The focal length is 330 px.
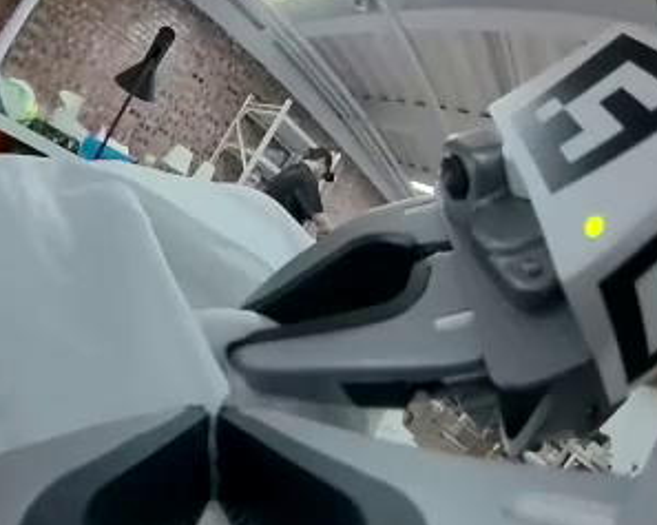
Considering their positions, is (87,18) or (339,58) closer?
(87,18)

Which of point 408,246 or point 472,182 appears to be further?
point 408,246

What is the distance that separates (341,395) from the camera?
12.5 centimetres

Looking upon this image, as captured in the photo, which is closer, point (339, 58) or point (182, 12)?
point (182, 12)

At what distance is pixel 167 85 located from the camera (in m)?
2.479

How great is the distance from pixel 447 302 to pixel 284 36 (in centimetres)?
338.2

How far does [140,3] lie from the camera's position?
2010 millimetres

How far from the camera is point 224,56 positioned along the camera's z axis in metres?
2.782

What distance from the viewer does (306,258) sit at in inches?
6.73

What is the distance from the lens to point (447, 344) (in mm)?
106

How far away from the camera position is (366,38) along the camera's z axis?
2.987 meters

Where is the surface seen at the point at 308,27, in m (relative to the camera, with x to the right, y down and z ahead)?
(-0.045, -2.023, 2.610)

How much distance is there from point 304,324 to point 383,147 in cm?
447.5

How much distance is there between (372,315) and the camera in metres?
0.125

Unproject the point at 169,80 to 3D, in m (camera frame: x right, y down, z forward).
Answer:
(-1.302, -1.635, 2.482)

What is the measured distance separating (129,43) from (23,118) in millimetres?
2375

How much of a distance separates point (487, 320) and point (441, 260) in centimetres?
3.2
